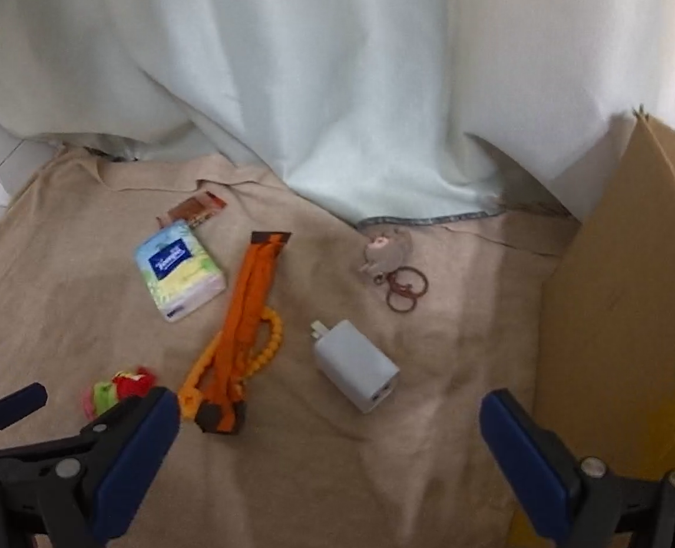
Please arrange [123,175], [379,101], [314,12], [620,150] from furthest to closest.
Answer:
1. [123,175]
2. [379,101]
3. [314,12]
4. [620,150]

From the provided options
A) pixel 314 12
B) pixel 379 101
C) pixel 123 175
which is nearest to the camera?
pixel 314 12

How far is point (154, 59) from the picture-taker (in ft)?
0.744

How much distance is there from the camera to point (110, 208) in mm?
333

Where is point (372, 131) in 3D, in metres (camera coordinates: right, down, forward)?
(0.030, -0.120, 0.288)

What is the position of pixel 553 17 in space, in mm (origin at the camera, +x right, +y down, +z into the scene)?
(116, -136, 129)

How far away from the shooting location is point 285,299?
0.848 ft

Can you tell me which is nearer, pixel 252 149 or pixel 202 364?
pixel 202 364

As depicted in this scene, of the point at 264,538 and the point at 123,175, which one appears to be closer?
the point at 264,538

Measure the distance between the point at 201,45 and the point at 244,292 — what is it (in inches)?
7.53

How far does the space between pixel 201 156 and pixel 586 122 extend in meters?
0.353

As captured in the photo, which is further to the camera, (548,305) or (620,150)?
(548,305)

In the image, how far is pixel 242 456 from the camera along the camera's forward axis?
0.195 m

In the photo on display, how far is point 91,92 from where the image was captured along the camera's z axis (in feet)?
0.866

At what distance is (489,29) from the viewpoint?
16.5cm

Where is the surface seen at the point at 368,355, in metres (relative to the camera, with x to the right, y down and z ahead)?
(0.017, 0.045, 0.197)

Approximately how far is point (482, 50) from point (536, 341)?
7.84 inches

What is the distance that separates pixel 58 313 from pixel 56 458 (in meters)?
0.268

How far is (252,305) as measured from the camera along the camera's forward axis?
0.764 ft

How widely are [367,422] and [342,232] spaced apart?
0.486 feet

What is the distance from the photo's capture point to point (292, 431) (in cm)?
20.5

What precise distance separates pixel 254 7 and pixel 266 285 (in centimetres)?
20.2

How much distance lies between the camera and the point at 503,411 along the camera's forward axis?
0.301 feet
